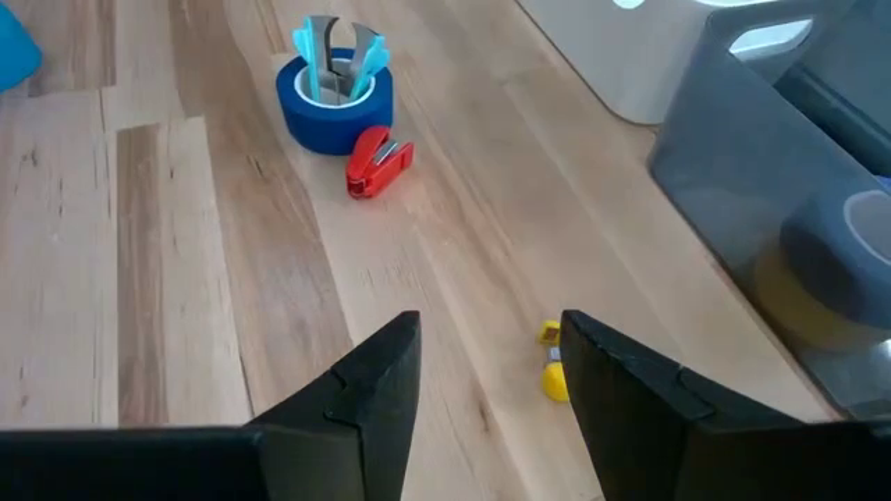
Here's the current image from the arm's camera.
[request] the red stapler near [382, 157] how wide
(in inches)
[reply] 0.9 inches
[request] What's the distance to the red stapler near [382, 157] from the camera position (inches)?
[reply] 8.9 inches
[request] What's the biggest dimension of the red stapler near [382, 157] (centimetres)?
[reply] 3.7 centimetres
